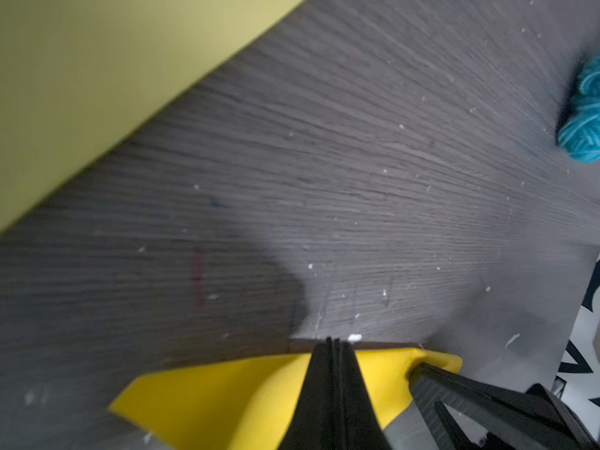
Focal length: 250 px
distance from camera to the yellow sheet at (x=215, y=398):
94 mm
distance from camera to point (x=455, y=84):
113 mm
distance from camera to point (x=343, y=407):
66 mm
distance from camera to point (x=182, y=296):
82 mm
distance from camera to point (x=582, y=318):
430 mm
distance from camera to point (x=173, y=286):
80 mm
